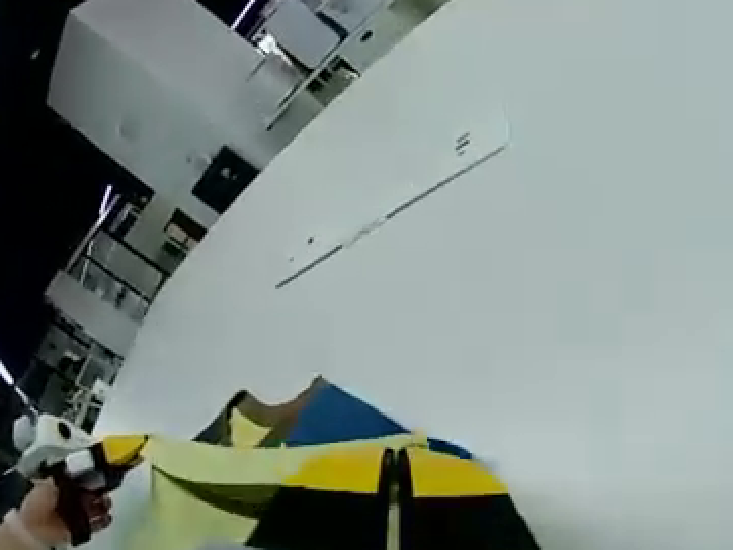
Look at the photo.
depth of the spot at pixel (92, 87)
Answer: approximately 94.5 in
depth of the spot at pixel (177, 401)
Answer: approximately 21.0 in
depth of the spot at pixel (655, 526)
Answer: approximately 3.4 in
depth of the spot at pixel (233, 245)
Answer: approximately 32.4 in
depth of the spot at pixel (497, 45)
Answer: approximately 15.0 in
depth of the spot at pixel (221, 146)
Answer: approximately 101.7 in
